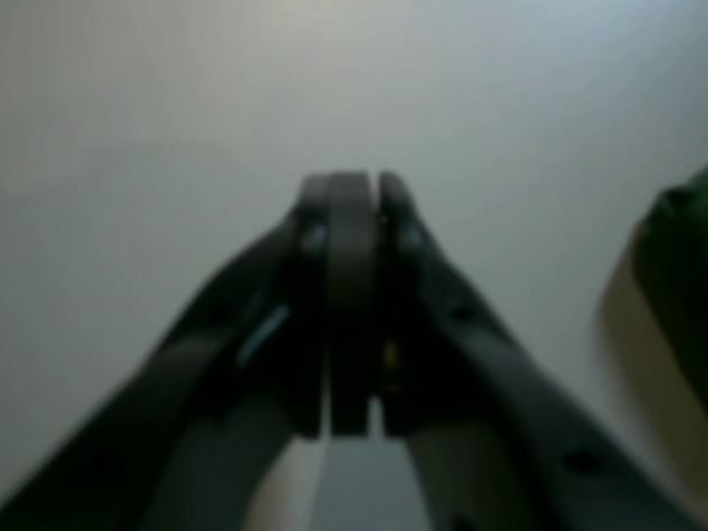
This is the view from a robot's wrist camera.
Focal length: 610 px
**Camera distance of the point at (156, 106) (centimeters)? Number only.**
15.8

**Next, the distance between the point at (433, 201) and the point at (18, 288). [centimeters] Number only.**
10.7

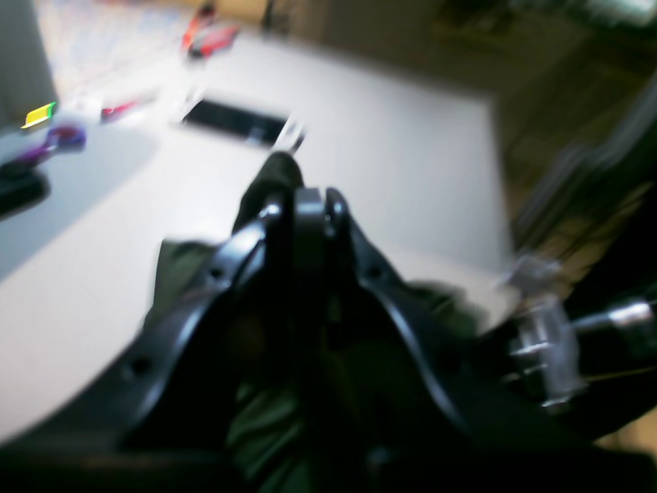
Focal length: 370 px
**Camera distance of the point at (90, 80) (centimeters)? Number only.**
72.8

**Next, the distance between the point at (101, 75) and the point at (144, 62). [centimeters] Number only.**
12.1

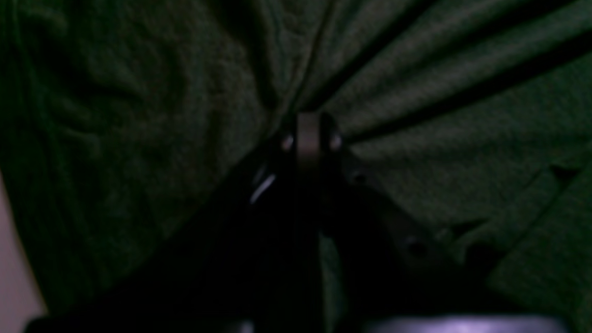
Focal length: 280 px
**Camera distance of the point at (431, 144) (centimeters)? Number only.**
11.0

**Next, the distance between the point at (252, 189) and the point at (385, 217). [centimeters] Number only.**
3.7

